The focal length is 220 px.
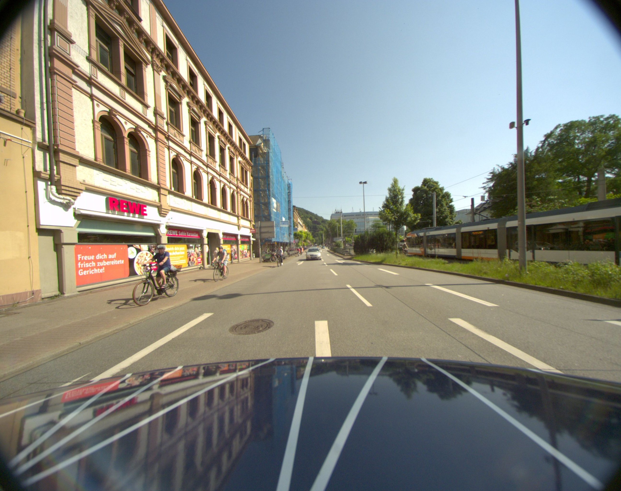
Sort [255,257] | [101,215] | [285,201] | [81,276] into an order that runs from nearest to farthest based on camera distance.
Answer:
1. [81,276]
2. [101,215]
3. [255,257]
4. [285,201]

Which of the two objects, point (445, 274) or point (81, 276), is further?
point (445, 274)

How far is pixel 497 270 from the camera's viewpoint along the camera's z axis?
9.79 m

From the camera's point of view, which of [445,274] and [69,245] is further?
[445,274]

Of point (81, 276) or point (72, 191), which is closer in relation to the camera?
point (72, 191)

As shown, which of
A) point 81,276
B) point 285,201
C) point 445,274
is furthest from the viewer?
point 285,201

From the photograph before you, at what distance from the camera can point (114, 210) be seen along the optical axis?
9.28 m

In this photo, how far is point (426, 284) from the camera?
8.97 m

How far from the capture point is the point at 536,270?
8460mm

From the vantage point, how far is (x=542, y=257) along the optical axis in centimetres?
1215

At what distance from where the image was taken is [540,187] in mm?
22275

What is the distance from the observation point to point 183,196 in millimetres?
14279

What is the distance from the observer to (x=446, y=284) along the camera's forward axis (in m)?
8.91

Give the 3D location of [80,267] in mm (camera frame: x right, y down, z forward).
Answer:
(-8726, 730, 8241)

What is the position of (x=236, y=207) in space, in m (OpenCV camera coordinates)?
(-8.18, -4.42, 23.64)

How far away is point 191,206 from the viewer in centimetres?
1528

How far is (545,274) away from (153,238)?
17443mm

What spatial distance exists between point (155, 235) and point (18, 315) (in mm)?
6624

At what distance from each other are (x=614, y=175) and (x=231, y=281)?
189ft

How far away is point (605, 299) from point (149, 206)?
56.5 feet

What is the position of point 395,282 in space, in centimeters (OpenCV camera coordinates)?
(363, 152, 949)

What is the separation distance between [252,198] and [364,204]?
18961 mm

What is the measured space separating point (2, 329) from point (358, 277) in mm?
11378
